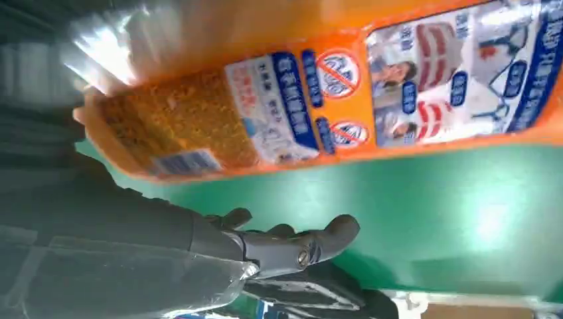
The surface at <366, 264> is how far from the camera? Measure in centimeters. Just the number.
47.4
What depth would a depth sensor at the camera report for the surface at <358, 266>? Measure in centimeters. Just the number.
48.3
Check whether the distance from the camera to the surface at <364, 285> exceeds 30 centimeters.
yes
